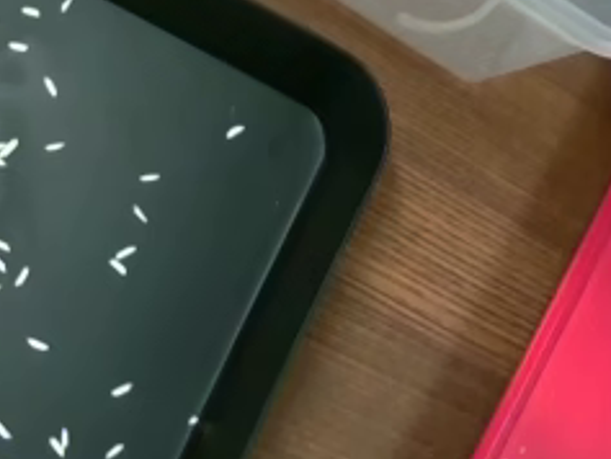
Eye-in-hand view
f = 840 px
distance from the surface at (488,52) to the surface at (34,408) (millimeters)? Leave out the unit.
177
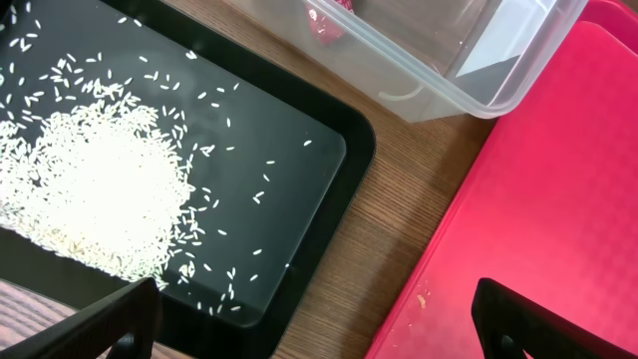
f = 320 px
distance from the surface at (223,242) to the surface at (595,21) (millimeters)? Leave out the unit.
364
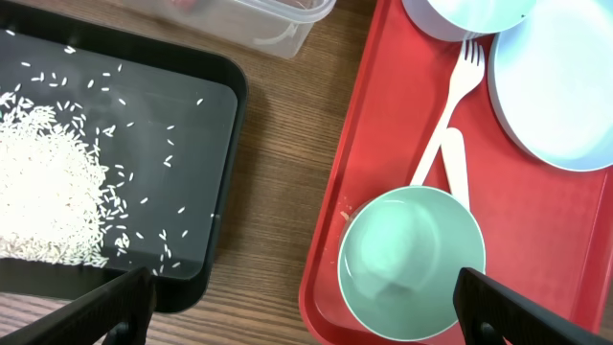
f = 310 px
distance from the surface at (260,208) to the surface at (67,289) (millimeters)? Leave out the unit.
148
